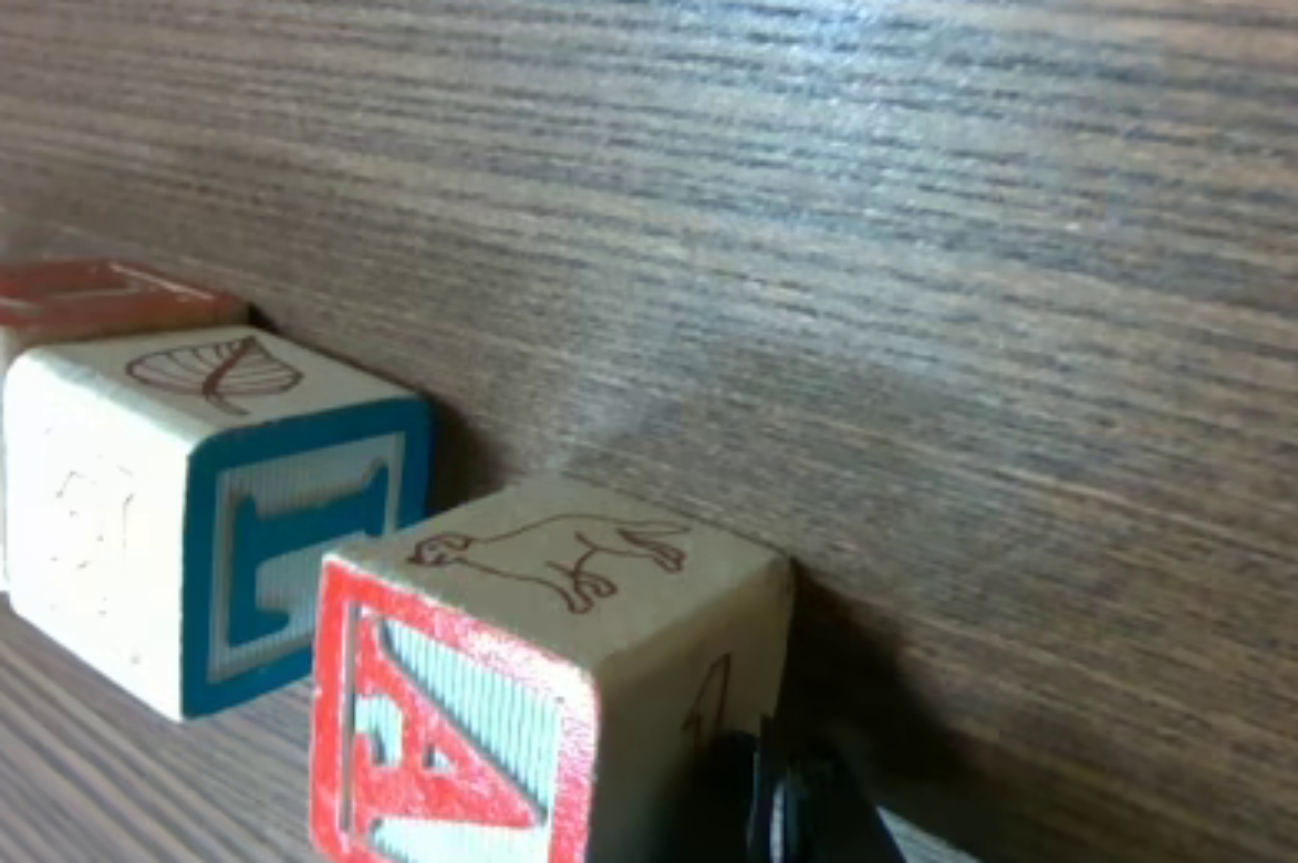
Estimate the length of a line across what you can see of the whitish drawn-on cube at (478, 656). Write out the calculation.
Real size ≈ 3.3 cm
Opposite edges: (329, 557), (671, 785)
Size in pixels = √((671 - 329)² + (785 - 557)²) = 411 px
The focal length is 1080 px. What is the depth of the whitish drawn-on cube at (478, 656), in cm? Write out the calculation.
Distance = focal length · real size / size in pixels = 1080 · 3.3 / 411 = 8.7 cm
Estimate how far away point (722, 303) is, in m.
0.101
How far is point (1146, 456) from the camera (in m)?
0.085
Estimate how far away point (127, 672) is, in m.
0.107
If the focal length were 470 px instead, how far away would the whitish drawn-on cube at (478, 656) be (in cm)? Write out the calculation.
Distance = focal length · real size / size in pixels = 470 · 3.3 / 411 = 3.8 cm
